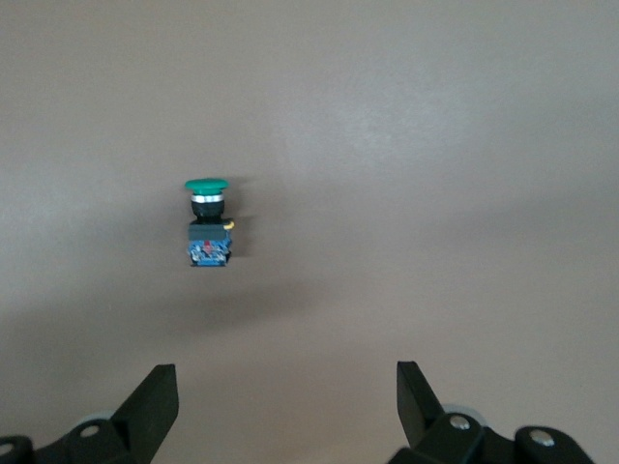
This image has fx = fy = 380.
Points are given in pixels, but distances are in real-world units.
Euclidean the spot at 529,412–the spot at 539,80:
34.5cm
the spot at 539,80 z-depth:
34.5cm
the spot at 599,417 observed depth:
40.9cm
Euclidean the spot at 239,247–the spot at 599,417:
43.2cm
